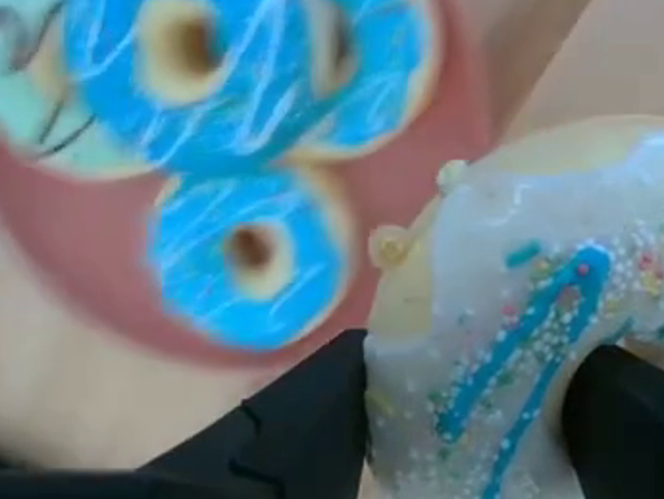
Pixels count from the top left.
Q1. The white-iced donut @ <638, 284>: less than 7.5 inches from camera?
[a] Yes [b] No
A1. a

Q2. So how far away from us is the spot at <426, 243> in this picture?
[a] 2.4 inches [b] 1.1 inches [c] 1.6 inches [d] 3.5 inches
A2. d

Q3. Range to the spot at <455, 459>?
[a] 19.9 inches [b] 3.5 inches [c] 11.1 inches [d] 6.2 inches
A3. b

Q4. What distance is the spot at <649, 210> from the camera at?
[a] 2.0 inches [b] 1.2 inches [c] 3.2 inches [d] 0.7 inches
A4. c

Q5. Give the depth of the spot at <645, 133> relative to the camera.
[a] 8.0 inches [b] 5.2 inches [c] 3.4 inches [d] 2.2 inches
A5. c

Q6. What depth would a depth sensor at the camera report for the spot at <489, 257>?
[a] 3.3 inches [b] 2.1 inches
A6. a

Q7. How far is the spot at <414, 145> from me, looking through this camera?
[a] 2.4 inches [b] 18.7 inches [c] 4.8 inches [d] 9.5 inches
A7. d

